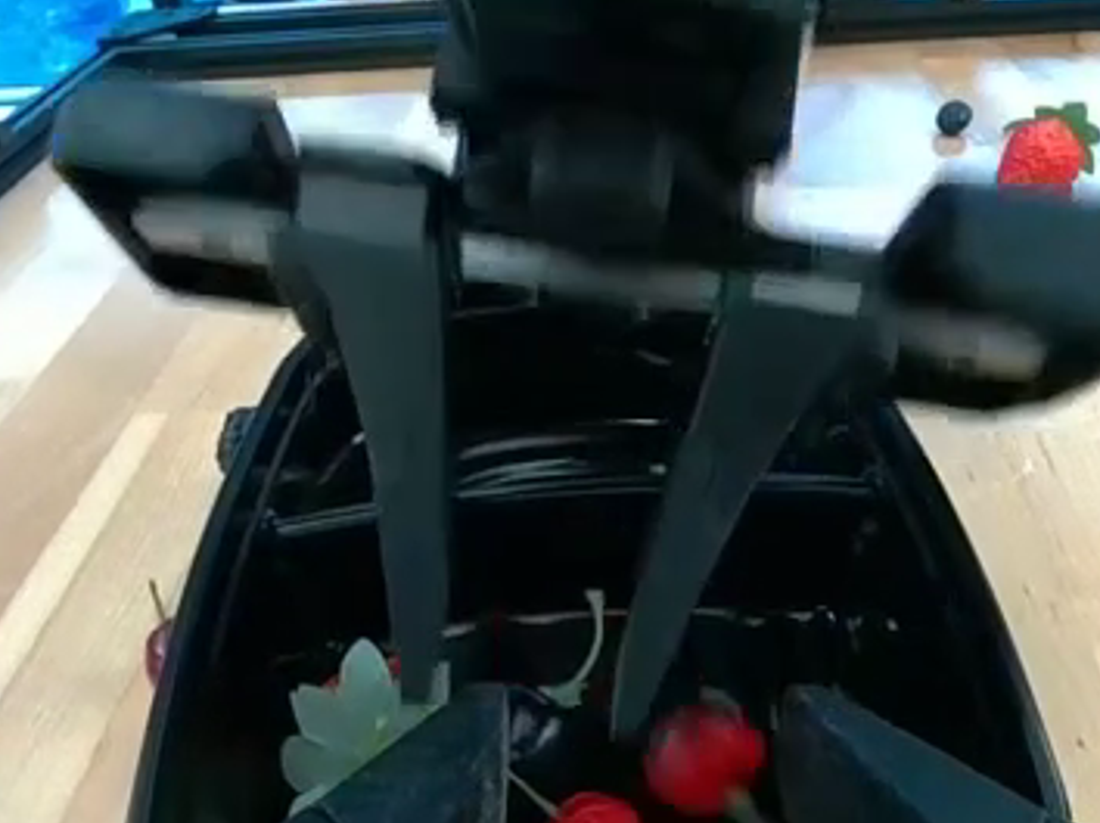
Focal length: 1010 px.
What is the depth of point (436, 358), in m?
0.16
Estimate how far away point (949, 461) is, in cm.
29.3
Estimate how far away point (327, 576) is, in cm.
23.4
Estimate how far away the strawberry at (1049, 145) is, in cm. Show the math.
Real size ≈ 3.3 cm
Edges: (1009, 139), (1092, 152)
Apparent size = √((1092 − 1009)² + (152 − 139)²) = 84 px
Distance from the camera = focal length × real size / apparent size = 1010 × 3.3 / 84 = 39.7 cm
